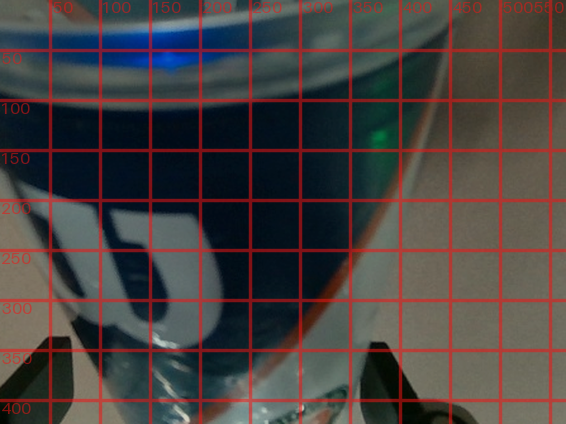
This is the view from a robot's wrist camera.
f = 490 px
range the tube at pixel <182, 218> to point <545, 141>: 4.1 inches.
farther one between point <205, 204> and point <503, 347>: Point <503, 347>.
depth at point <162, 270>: 4.1 inches.
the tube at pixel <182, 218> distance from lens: 3.8 inches.
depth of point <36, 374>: 4.9 inches.
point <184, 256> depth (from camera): 4.0 inches.
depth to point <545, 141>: 5.5 inches.
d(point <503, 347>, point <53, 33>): 8.6 inches.
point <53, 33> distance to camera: 3.5 inches.
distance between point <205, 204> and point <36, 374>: 2.8 inches.
